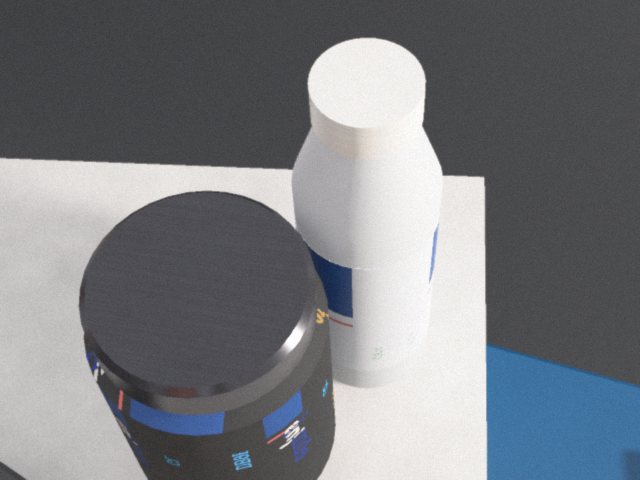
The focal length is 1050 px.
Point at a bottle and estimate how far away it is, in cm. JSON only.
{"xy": [370, 207], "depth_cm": 28.6}
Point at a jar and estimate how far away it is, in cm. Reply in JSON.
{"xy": [212, 340], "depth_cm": 27.3}
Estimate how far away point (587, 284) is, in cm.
89.6
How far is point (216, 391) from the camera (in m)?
0.27
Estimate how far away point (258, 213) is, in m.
0.29
